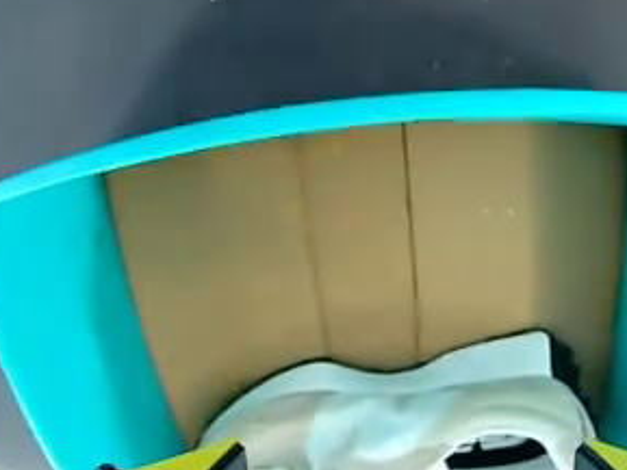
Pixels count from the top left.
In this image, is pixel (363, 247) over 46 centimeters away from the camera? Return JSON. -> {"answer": false}
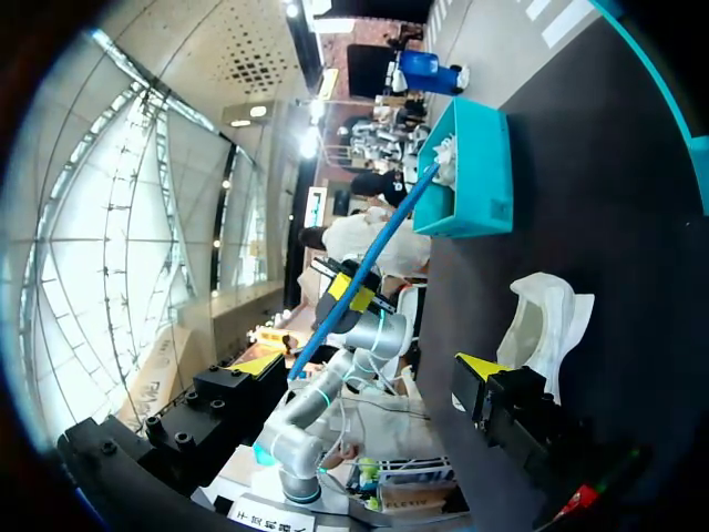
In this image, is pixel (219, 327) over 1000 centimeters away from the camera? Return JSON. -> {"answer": false}
